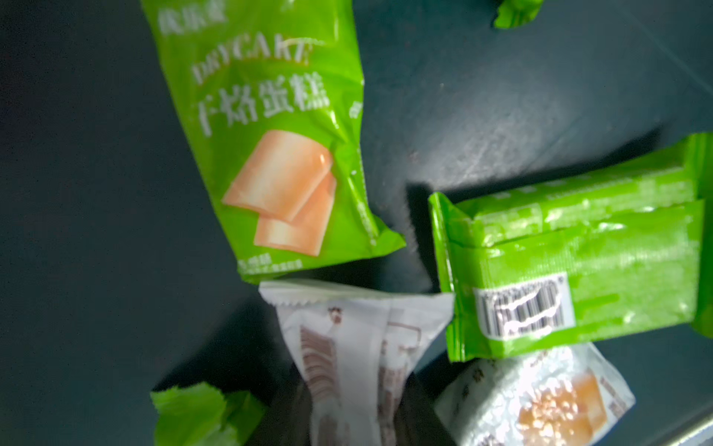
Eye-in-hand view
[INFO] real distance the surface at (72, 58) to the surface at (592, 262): 0.158 metres.
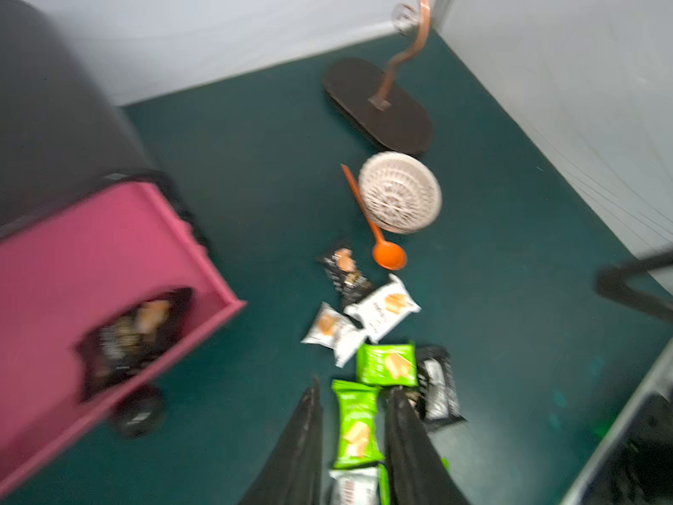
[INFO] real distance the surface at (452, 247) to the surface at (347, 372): 0.230 metres.
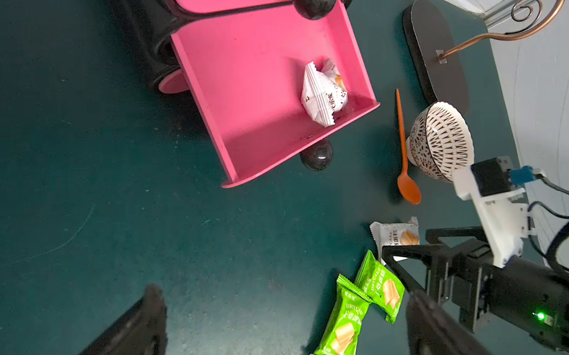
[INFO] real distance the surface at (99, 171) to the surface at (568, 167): 0.803 metres.
